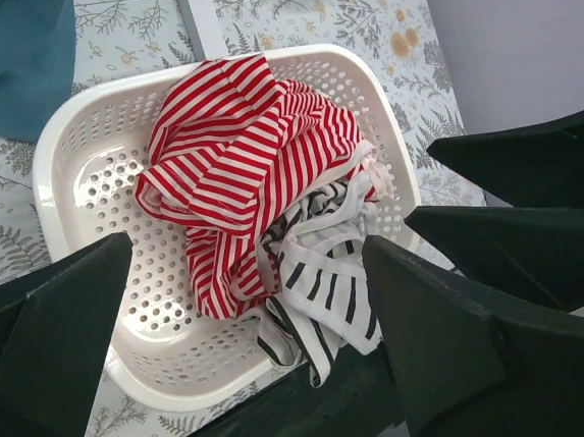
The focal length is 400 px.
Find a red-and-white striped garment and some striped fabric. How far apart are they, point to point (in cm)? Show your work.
Red-and-white striped garment: pixel (243, 139), depth ≈ 28.6 cm
Striped fabric: pixel (322, 310), depth ≈ 28.7 cm
Difference in the image plane ≈ 13.5 cm
Depth difference = 28.7 - 28.6 = 0.1 cm
Distance = √(difference in the image plane² + depth difference²) = √(13.5² + 0.1²) = 13.5 cm
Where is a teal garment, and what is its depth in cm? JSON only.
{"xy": [3, 8], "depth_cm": 27.4}
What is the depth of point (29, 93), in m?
0.319
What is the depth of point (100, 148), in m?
0.348
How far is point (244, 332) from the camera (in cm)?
35.6
